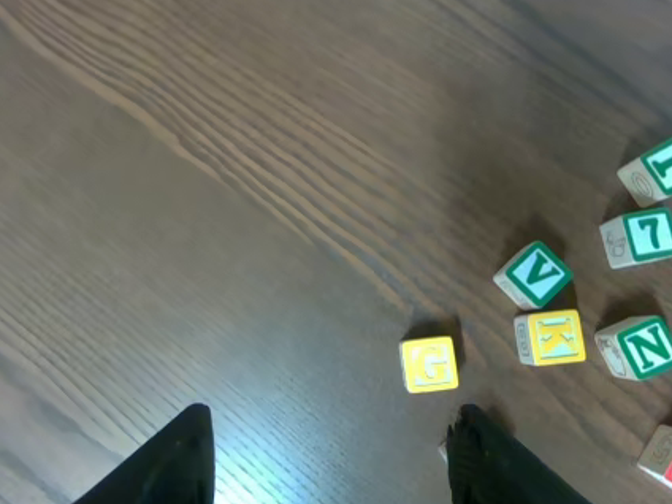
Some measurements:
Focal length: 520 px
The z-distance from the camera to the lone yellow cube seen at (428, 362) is 30 cm.
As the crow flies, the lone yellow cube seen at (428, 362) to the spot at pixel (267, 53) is 25 cm.
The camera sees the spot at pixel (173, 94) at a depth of 37 cm.
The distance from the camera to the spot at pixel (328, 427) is 33 cm.
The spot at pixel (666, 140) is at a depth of 35 cm.
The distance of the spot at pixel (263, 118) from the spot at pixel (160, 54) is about 10 cm.
